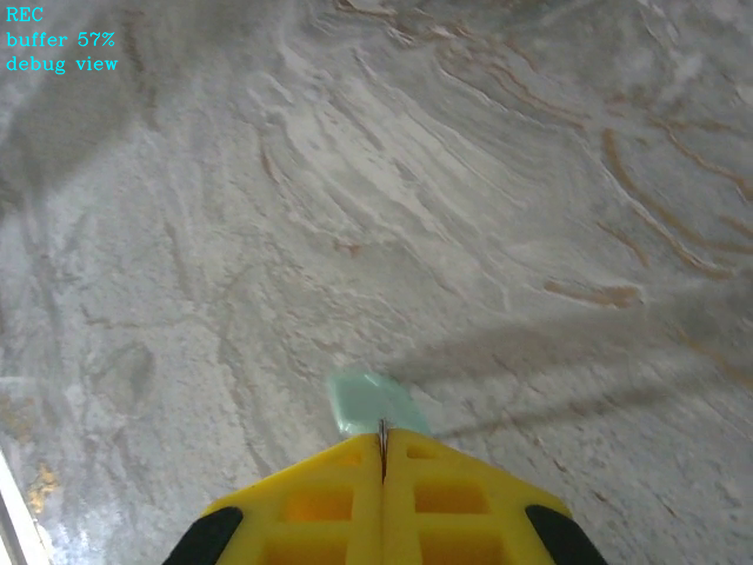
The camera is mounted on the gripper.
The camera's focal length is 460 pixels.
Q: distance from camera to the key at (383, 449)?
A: It's 83 millimeters away.
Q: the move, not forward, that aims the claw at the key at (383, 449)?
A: 0 millimeters to the left and 9 millimeters up.
